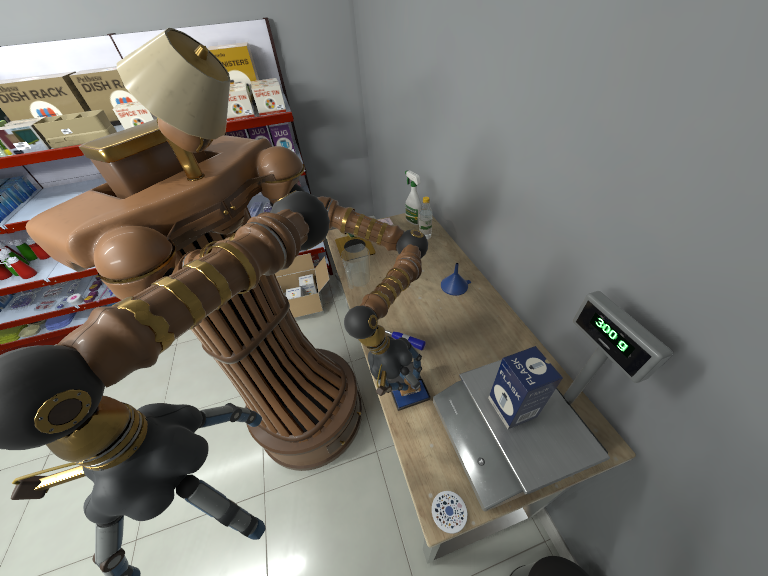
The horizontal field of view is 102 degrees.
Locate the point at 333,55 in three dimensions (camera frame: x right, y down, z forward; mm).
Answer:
(-370, -1704, 2274)

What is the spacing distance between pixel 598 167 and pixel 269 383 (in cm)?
142.1

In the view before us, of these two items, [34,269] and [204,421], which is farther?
[34,269]

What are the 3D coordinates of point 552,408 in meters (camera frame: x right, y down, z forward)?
(0.447, 0.319, 0.822)

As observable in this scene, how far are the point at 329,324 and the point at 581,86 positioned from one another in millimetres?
2007

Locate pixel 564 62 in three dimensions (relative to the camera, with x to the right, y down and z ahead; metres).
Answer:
(0.428, -0.535, 0.737)

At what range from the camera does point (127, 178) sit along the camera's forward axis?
2.485 ft

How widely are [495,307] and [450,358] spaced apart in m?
0.308

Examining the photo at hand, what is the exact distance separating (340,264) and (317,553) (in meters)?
1.318

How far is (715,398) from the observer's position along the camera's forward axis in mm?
614

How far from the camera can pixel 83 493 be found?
1641 millimetres

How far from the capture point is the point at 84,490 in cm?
165.1

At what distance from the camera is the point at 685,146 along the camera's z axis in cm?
55.5

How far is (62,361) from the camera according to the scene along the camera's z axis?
252mm

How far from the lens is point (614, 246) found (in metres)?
0.737

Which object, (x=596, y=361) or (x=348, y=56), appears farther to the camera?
(x=348, y=56)

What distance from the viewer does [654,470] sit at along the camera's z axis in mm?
792

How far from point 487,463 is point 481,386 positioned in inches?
7.55

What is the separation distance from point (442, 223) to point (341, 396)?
1.053 m

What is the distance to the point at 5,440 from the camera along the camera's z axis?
22.7 cm

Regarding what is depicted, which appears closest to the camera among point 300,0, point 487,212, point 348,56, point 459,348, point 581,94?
point 581,94

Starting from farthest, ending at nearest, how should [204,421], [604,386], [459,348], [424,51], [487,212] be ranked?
[424,51], [487,212], [459,348], [604,386], [204,421]

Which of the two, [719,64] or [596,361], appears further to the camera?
[596,361]
